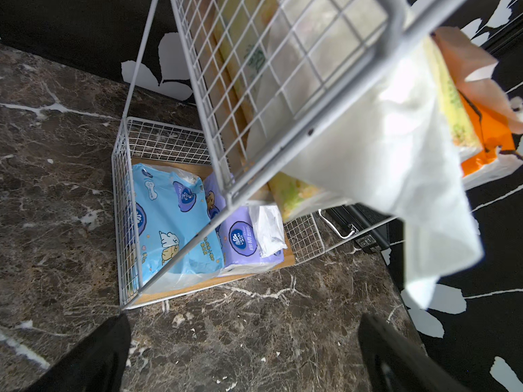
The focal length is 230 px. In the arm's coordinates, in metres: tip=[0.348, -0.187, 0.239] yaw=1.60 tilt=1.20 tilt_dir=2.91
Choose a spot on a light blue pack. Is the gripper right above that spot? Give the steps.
Light blue pack: at (172, 225)
Spot straight below the gripper: (129, 361)
Error right in the picture ~ -0.002 m
Error up in the picture ~ 0.121 m
Picture right, in the arm's axes = (cos(yaw), sin(yaw)) = (cos(1.60), sin(1.60)) = (-0.029, 1.000)
Picture up, in the arm's axes = (-sin(yaw), cos(yaw)) = (-1.000, -0.029)
Move = error right * picture right + error up * picture up = -0.002 * (-0.029, 1.000) + 0.121 * (-1.000, -0.029) = (-0.121, -0.006) m
Target = tip + move = (0.348, -0.187) + (-0.121, -0.006) = (0.227, -0.193) m
Distance to move = sqrt((-0.121)**2 + (-0.006)**2) = 0.121 m
Lined up (within 0.02 m)? 0.121 >= 0.02, so no
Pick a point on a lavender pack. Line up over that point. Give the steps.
Lavender pack: at (240, 239)
Spot straight below the gripper: (129, 361)
Error right in the picture ~ 0.085 m
Error up in the picture ~ 0.125 m
Picture right, in the arm's axes = (cos(yaw), sin(yaw)) = (cos(1.60), sin(1.60)) = (-0.029, 1.000)
Picture up, in the arm's axes = (-sin(yaw), cos(yaw)) = (-1.000, -0.029)
Move = error right * picture right + error up * picture up = 0.085 * (-0.029, 1.000) + 0.125 * (-1.000, -0.029) = (-0.127, 0.081) m
Target = tip + move = (0.348, -0.187) + (-0.127, 0.081) = (0.221, -0.106) m
Distance to move = sqrt((-0.127)**2 + 0.081**2) = 0.151 m
Already lined up (within 0.02 m)? 0.151 >= 0.02, so no
